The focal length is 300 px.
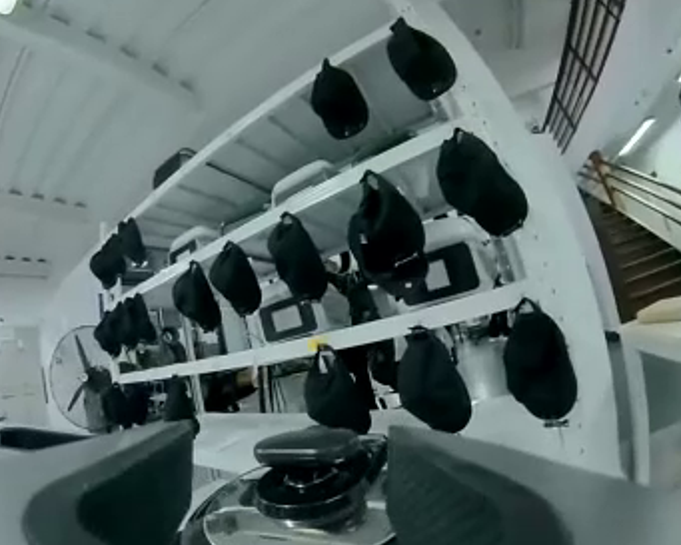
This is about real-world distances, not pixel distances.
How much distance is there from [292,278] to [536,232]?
60.9 cm

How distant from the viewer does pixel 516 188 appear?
0.624 m

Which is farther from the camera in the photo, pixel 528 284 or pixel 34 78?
pixel 34 78

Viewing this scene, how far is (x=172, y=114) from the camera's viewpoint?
78.30 inches

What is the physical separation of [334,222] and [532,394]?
80.4 cm

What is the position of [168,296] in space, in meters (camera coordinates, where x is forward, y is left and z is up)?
(1.401, 0.886, -0.122)

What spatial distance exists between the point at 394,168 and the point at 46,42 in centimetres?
188.6

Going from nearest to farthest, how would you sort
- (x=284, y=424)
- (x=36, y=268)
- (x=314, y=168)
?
1. (x=314, y=168)
2. (x=284, y=424)
3. (x=36, y=268)

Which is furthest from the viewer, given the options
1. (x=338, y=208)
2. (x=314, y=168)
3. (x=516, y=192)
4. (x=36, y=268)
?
(x=36, y=268)

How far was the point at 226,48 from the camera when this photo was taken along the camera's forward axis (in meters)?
1.639

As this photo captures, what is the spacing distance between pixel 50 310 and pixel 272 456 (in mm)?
4915

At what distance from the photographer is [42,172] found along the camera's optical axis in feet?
6.065

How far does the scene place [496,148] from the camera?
2.228 feet

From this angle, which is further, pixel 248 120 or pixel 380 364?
pixel 380 364

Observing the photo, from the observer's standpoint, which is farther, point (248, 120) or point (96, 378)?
point (96, 378)

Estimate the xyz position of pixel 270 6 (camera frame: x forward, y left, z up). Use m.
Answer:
(1.462, 0.354, 1.612)

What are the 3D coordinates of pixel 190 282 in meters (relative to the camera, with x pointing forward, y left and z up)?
(0.988, 0.531, -0.033)

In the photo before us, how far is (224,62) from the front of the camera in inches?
68.35

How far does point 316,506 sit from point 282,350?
0.711 m

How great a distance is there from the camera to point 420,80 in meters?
0.733

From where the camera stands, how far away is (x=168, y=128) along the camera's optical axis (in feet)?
6.863

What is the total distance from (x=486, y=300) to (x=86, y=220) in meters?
3.708

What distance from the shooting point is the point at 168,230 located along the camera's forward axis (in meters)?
1.632
